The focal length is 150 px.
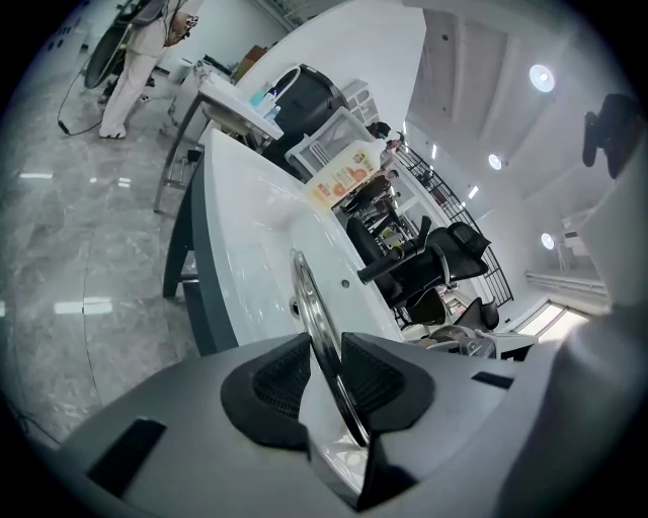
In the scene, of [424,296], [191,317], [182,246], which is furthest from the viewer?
[424,296]

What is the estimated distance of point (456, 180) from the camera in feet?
13.994

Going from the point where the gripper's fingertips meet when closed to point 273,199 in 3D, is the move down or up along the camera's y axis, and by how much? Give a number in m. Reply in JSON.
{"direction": "up", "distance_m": 0.184}

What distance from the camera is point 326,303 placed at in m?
0.366

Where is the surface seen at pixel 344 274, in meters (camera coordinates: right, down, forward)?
(0.050, 0.043, 0.364)

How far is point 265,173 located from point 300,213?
140 millimetres

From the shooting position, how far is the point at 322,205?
17.01 inches

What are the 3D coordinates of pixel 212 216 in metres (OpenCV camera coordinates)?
(-0.121, -0.044, 0.142)

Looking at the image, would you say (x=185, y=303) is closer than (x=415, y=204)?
Yes

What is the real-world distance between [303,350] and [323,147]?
1192 mm

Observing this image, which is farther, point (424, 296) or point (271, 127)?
point (424, 296)

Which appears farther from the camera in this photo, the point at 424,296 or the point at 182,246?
the point at 424,296

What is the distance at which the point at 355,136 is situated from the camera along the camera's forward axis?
2.749ft

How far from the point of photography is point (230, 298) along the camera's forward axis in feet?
0.387

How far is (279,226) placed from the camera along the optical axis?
39.8cm

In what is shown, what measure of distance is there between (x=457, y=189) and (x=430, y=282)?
21.157ft

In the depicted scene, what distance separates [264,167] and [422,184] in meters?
6.494

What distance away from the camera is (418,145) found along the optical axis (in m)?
4.589

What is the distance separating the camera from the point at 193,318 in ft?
1.550

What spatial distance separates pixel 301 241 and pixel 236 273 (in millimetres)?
294

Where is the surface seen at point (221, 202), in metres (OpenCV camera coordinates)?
(-0.116, -0.061, 0.149)

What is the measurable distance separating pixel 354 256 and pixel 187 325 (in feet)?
2.185

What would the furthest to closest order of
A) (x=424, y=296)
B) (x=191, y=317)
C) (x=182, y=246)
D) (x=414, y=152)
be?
(x=414, y=152), (x=424, y=296), (x=191, y=317), (x=182, y=246)

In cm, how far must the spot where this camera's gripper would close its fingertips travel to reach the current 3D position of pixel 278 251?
29.6

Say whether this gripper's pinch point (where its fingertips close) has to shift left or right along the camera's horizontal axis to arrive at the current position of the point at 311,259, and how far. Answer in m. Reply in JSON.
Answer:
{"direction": "left", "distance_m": 0.041}

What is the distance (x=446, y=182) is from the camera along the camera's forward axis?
462.4cm

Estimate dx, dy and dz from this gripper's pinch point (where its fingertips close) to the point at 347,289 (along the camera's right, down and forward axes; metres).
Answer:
(0.048, 0.025, 0.245)
